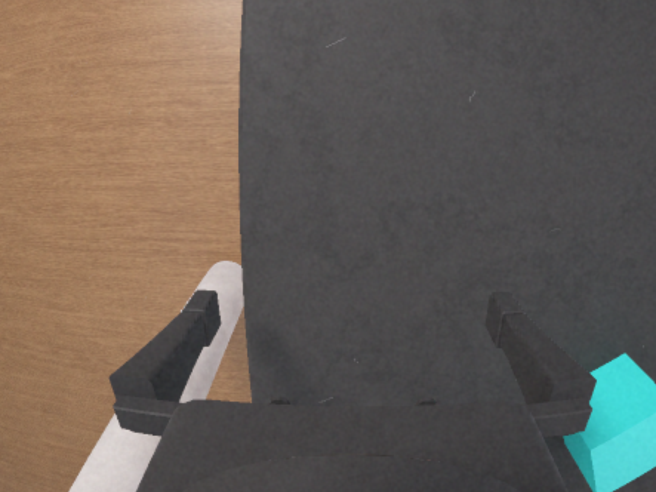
If I'm looking through this camera, how far away is pixel 536,264? -> 0.180 m.
Between the block at 622,427 and pixel 462,52, how far is it? -> 0.177 m.
Depth of pixel 517,291 from the viewer? -> 0.184 m.
Pixel 372,237 closer than pixel 231,171? Yes or no? -> Yes.
I need the actual distance from pixel 231,387 to pixel 517,291, not the on-screen one. -> 0.859 m.
Give the depth of the block at 622,427 relative to the camera. -> 0.159 m.
